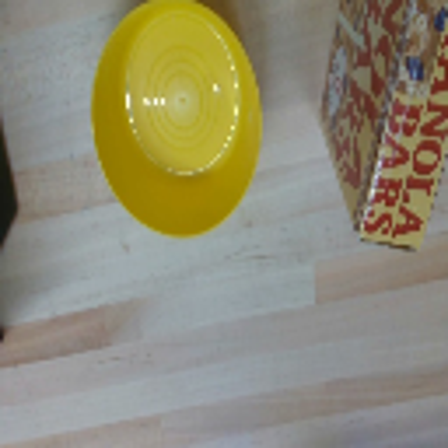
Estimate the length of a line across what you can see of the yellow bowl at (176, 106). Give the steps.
Real size ≈ 12.7 cm
Edge pixels: (92, 119), (260, 119)
Apparent size = 260 - 92 = 168 px
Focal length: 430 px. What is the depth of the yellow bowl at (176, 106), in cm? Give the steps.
Depth = focal length * real size / apparent size = 430 * 12.7 / 168 = 32.5 cm
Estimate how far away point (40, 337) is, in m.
0.420
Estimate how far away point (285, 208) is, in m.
0.375
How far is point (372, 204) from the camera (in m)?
0.234
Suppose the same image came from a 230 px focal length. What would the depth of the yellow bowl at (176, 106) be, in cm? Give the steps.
Depth = focal length * real size / apparent size = 230 * 12.7 / 168 = 17.4 cm
